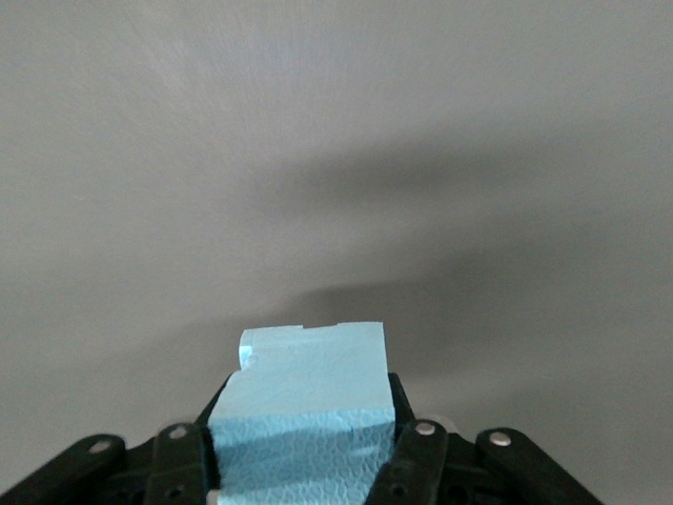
What's the range from the camera to the blue block at (304, 389)? Report lengths in centimeters.
approximately 13.4 centimeters
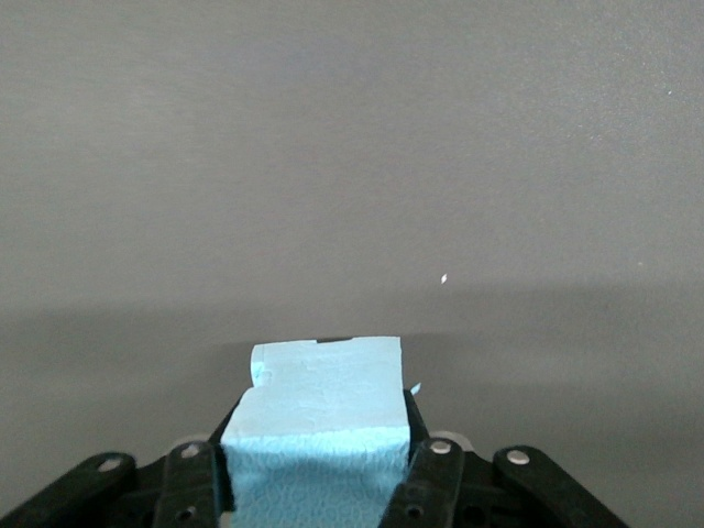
What's the range from the camera to the blue block at (320, 422)? Report lengths in centimeters.
approximately 12.9 centimeters
